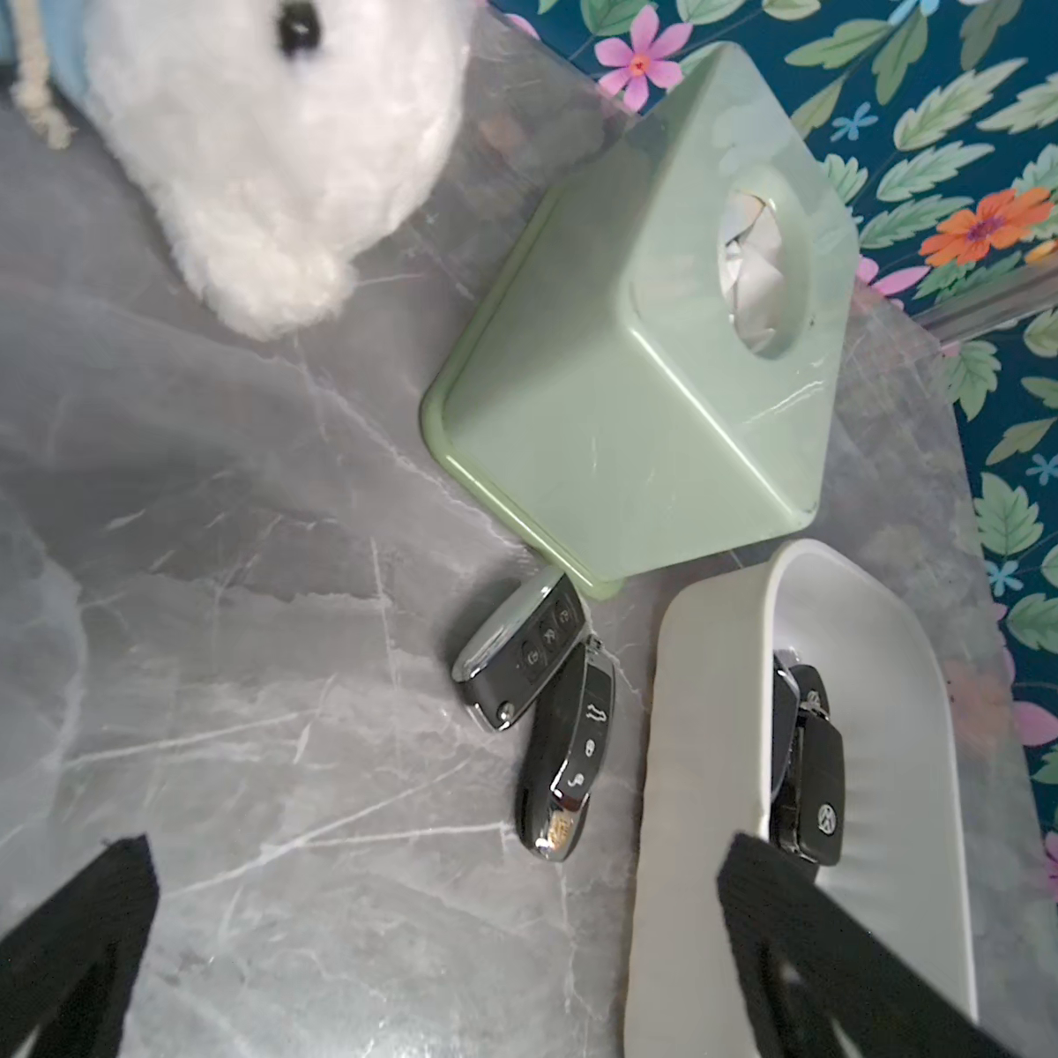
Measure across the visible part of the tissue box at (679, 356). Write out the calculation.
Actual size ~ 20.4 cm
Endpoints: (501, 518), (844, 207)
Size in pixels = sqrt((844 - 501)**2 + (518 - 207)**2) = 463 px
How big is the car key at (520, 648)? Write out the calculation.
Actual size ~ 6.3 cm
Endpoints: (470, 706), (574, 588)
Size in pixels = sqrt((574 - 470)**2 + (706 - 588)**2) = 157 px
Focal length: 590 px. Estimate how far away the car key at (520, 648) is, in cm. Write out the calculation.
Distance from the camera = focal length * actual size / size in pixels = 590 * 6.3 / 157 = 23.7 cm
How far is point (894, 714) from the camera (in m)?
0.319
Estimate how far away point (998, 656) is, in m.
0.534
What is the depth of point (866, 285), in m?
0.576
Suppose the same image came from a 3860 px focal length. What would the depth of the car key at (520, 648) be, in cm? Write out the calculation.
Distance from the camera = focal length * actual size / size in pixels = 3860 * 6.3 / 157 = 154.9 cm
